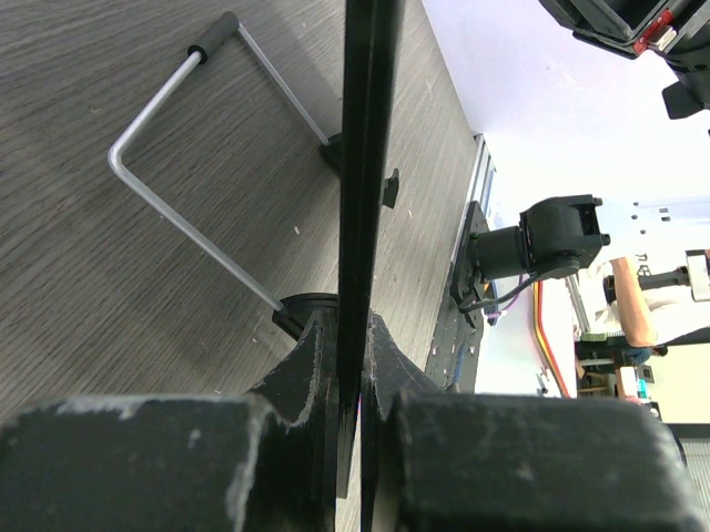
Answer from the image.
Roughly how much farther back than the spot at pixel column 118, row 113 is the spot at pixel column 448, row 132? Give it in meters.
0.424
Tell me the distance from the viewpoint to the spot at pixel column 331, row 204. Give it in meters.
0.321
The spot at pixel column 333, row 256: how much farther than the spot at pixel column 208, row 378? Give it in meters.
0.108
